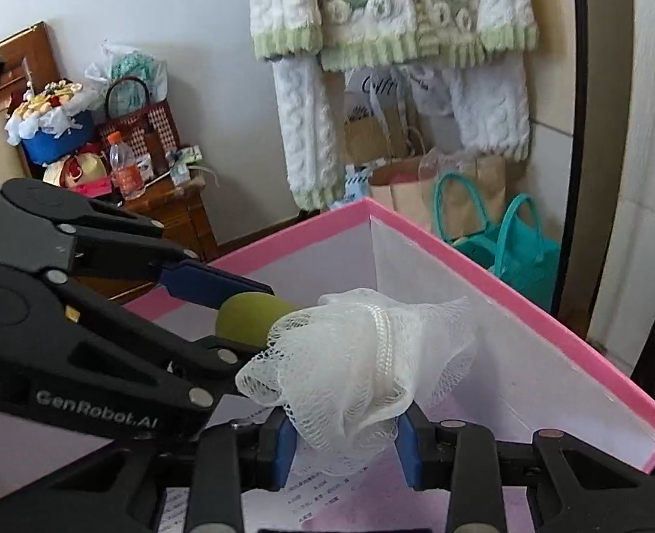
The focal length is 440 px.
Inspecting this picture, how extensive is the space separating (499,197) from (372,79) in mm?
573

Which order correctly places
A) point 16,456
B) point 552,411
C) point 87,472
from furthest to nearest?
point 16,456 > point 552,411 > point 87,472

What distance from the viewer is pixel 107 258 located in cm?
17.4

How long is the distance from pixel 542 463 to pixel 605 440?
101mm

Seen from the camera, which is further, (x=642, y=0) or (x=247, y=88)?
(x=247, y=88)

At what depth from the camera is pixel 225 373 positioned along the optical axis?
129mm

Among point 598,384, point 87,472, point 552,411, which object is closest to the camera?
point 87,472

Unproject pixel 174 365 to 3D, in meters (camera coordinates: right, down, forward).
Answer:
(-0.046, 0.029, 0.127)

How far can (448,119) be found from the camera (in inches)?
47.55

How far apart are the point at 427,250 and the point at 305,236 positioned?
0.228 feet

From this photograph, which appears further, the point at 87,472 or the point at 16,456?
the point at 16,456

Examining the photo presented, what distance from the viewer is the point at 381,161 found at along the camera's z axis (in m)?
1.285

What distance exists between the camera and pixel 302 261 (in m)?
0.258

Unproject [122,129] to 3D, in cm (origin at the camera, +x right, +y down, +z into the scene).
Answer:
(-55.8, -38.3, 109.4)

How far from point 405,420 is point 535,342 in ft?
0.285

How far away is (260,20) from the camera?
2.297 feet

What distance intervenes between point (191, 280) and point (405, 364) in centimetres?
11.2

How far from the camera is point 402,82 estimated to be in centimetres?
129.0

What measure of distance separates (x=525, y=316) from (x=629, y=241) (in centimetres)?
75.9

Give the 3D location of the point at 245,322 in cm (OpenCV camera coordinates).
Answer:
(-3.4, 2.2, 18.1)

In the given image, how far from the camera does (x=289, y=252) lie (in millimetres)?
251

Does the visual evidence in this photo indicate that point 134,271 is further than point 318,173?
No

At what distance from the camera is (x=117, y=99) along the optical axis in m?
1.081
